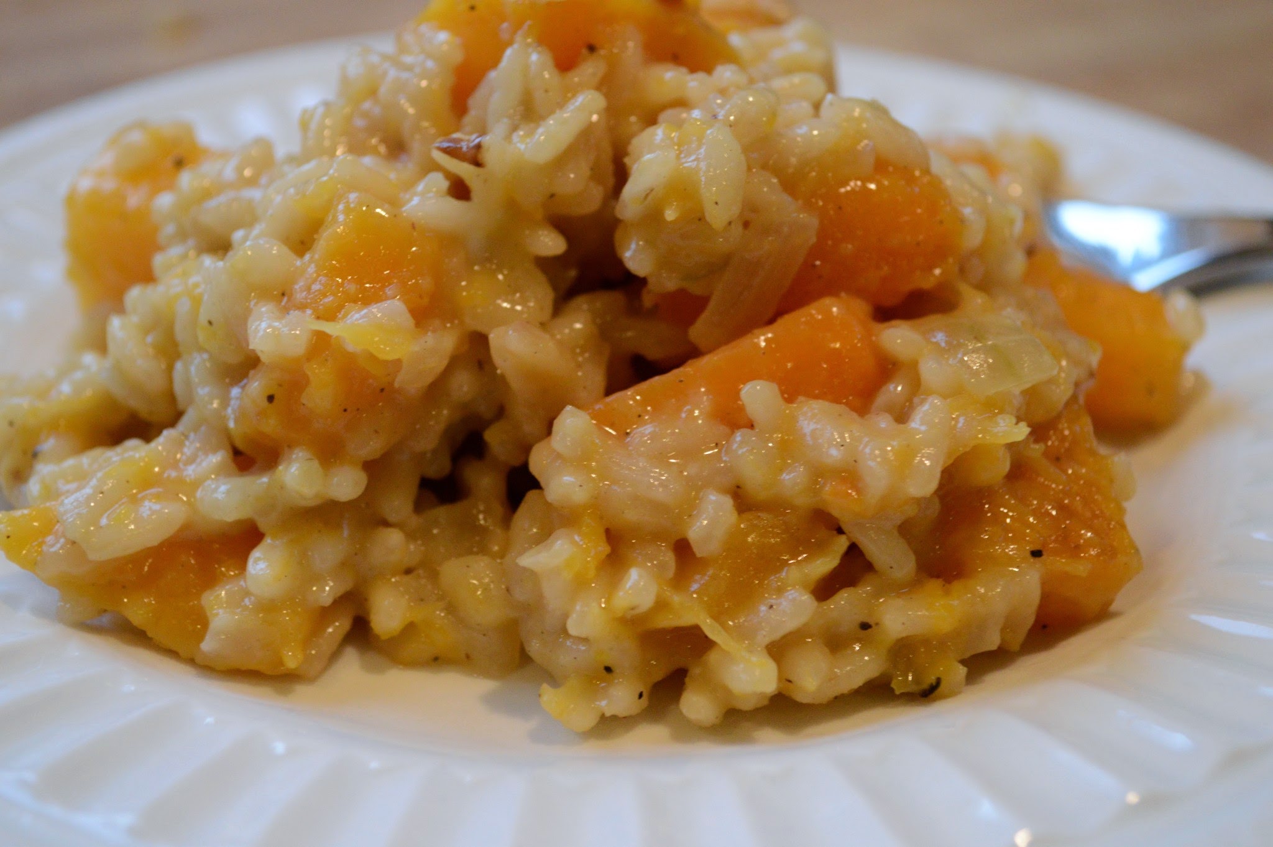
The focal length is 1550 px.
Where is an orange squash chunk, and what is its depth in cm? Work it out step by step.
Location: (771, 356)
Edge pixels: (592, 414), (872, 340)
Span in pixels = √((872 − 592)² + (414 − 340)²) = 290 px
Physical span ≈ 2.5 cm
Depth = focal length × physical span / span in pixels = 1550 × 2.5 / 290 = 13.4 cm
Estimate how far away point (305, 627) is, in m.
0.133
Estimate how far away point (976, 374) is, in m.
0.132
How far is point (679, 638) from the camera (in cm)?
13.0
